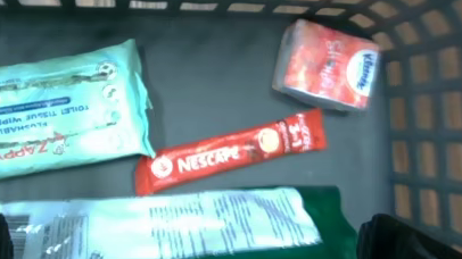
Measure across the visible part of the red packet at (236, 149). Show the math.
True span ≈ 15.0 cm
Endpoints: (135, 176), (322, 128)
Apparent span = √((322 - 135)² + (176 - 128)²) = 193 px
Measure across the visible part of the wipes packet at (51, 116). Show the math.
True span ≈ 7.1 cm
Endpoints: (41, 61), (60, 167)
Apparent span = √((60 - 41)² + (167 - 61)²) = 108 px
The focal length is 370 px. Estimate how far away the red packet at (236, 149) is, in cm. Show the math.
Depth = focal length · true span / apparent span = 370 · 15.0 / 193 = 28.8 cm
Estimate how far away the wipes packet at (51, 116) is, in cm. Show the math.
Depth = focal length · true span / apparent span = 370 · 7.1 / 108 = 24.3 cm
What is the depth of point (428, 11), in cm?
24.4
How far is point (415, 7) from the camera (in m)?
0.248
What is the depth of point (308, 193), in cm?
28.0
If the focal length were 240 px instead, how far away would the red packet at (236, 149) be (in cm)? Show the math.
Depth = focal length · true span / apparent span = 240 · 15.0 / 193 = 18.7 cm
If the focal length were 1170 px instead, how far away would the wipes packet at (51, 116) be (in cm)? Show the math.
Depth = focal length · true span / apparent span = 1170 · 7.1 / 108 = 76.9 cm
